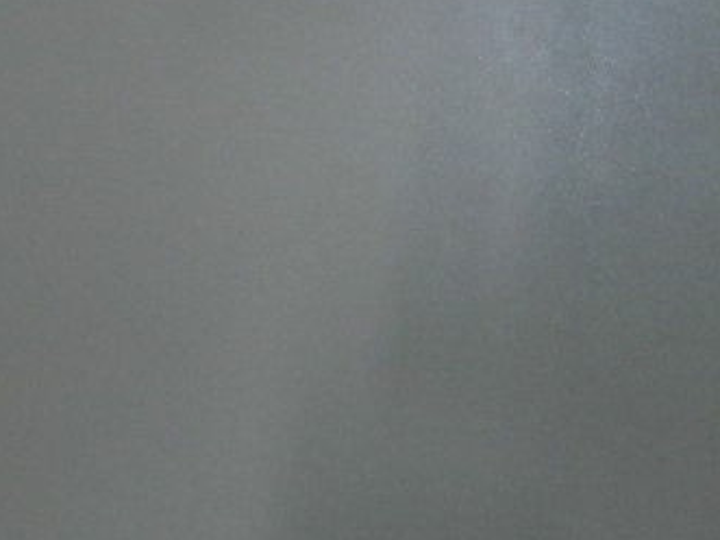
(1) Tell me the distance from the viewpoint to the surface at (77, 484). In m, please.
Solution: 0.397m, roughly.
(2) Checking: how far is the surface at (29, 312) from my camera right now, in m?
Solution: I'd say 0.419m.
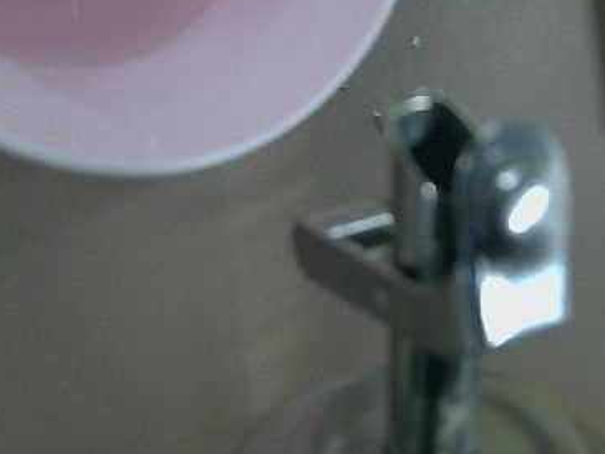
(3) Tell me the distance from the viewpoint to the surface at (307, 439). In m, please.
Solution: 0.143m, roughly.
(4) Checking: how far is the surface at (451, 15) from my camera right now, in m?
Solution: I'd say 0.260m.
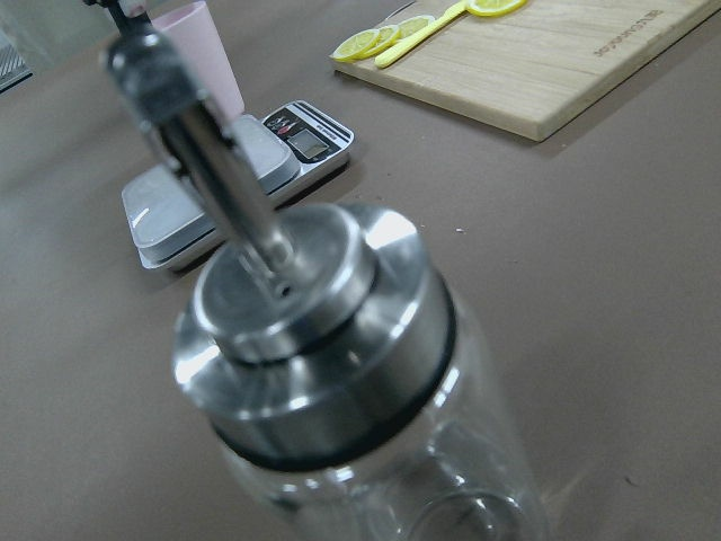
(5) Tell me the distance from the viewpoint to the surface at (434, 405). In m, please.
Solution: 0.092m, roughly.
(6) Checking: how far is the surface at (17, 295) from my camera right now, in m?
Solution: I'd say 0.511m.
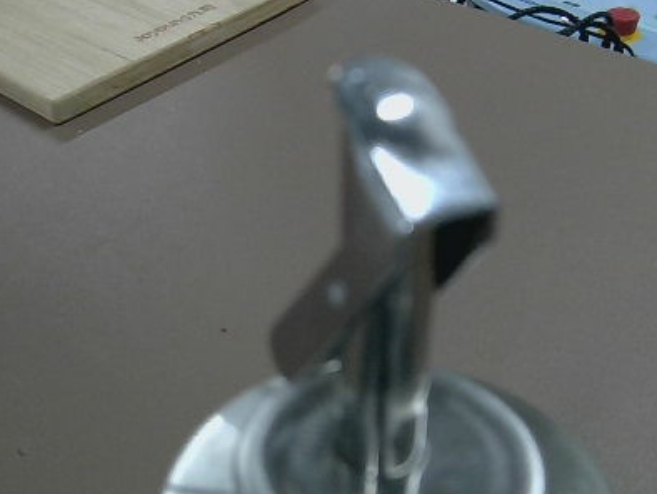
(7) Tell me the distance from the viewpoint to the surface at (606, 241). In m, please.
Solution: 0.374m, roughly.
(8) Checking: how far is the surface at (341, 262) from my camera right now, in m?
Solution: I'd say 0.121m.
